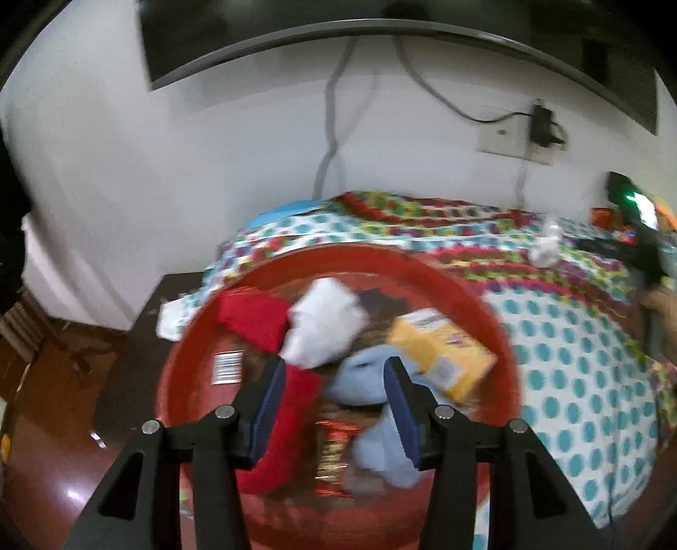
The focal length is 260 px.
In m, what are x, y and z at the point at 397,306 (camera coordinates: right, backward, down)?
(0.071, -0.285, 0.017)

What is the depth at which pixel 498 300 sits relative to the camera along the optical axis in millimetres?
273

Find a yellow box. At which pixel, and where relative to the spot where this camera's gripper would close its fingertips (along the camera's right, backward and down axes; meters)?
(444, 351), offset (0.086, -0.055, 0.012)

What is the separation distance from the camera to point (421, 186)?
0.423 m

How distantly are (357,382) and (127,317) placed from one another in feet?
3.830

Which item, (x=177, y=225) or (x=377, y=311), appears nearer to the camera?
(x=377, y=311)

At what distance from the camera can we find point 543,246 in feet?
0.930

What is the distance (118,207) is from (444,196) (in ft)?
2.573

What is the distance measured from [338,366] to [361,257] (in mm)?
140

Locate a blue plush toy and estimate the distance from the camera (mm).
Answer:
[368, 376], 172 mm

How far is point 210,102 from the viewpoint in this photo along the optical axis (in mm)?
330

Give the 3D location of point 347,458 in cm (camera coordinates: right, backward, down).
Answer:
(1.0, -16.3, 12.3)

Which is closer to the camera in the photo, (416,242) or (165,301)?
(416,242)

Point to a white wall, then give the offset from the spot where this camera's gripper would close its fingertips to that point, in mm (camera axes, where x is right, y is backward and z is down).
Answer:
[190, 169], offset (-290, -295, -282)

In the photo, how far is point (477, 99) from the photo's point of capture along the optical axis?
11.27 inches

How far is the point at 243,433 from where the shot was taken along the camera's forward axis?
0.067 metres

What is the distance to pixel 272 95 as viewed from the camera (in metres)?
0.326

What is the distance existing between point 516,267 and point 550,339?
12.6 centimetres

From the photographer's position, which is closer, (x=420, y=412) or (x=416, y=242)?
(x=420, y=412)

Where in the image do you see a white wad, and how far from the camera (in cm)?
(326, 325), 21.5 cm

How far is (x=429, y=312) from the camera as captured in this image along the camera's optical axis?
23.4 cm

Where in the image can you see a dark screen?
(381,25)

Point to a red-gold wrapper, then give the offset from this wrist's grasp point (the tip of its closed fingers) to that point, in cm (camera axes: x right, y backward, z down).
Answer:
(334, 456), offset (0.0, -3.4, 8.8)
